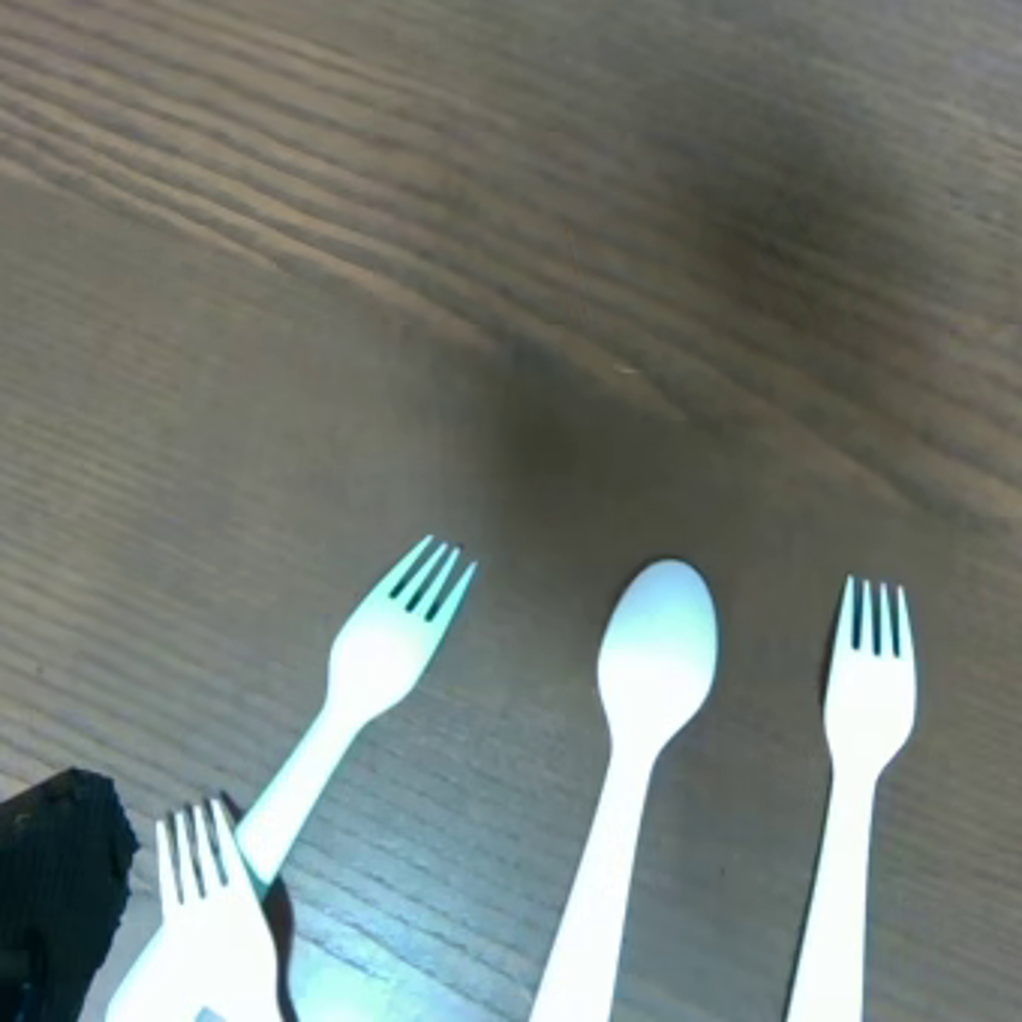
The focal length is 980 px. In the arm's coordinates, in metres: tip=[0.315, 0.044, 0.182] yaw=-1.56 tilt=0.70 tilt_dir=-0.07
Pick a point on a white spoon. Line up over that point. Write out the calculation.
White spoon: pixel (662, 632)
Where the gripper would land: (525, 756)
Offset right in the picture: about 0.039 m
Offset up in the picture: about 0.036 m
Picture right, in the arm's axes = (cos(yaw), sin(yaw)) = (cos(-1.56), sin(-1.56)) = (0.011, -1.000)
Picture up, in the arm's axes = (-sin(yaw), cos(yaw)) = (1.000, 0.011)
Move = offset right * picture right + offset up * picture up = 0.039 * (0.011, -1.000) + 0.036 * (1.000, 0.011) = (0.036, -0.039) m
Goal = tip + move = (0.315, 0.044) + (0.036, -0.039) = (0.351, 0.005) m
Length of the move = sqrt(0.036^2 + (-0.039)^2) = 0.053 m
Already lined up (within 0.02 m)? 0.053 >= 0.02, so no
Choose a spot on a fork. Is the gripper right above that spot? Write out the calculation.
Fork: pixel (389, 635)
Where the gripper would land: (525, 756)
Offset right in the picture: about -0.039 m
Offset up in the picture: about 0.033 m
Picture right, in the arm's axes = (cos(yaw), sin(yaw)) = (cos(-1.56), sin(-1.56)) = (0.011, -1.000)
Picture up, in the arm's axes = (-sin(yaw), cos(yaw)) = (1.000, 0.011)
Move = offset right * picture right + offset up * picture up = -0.039 * (0.011, -1.000) + 0.033 * (1.000, 0.011) = (0.033, 0.039) m
Goal = tip + move = (0.315, 0.044) + (0.033, 0.039) = (0.348, 0.083) m
Length of the move = sqrt(0.033^2 + 0.039^2) = 0.051 m
Lined up (within 0.02 m)? 0.051 >= 0.02, so no
